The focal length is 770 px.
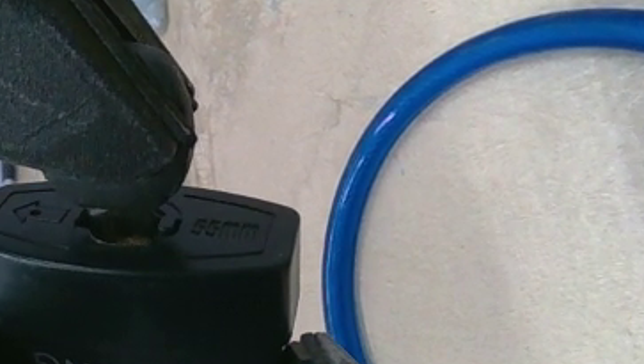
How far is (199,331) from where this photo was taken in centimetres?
11.7

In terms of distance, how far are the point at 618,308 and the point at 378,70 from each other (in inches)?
5.44

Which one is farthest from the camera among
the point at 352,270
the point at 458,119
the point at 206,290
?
the point at 352,270

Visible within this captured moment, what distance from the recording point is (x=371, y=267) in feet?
1.063

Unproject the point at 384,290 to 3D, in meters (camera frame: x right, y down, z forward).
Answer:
(0.024, 0.044, 0.318)

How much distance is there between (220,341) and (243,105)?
29.7 cm

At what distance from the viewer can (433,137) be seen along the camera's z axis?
0.307 m

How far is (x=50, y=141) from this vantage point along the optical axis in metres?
0.109

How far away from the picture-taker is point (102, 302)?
11.5 centimetres

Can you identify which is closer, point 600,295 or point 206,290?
point 206,290

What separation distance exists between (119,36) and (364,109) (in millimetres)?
231

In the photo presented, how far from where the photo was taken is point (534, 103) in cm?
27.5

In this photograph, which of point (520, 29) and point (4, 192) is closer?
point (4, 192)

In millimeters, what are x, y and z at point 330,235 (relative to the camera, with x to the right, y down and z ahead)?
(2, 23, 331)

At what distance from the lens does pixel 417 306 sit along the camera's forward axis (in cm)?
30.3

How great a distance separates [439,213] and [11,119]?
215mm

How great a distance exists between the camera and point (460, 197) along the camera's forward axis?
0.966 feet
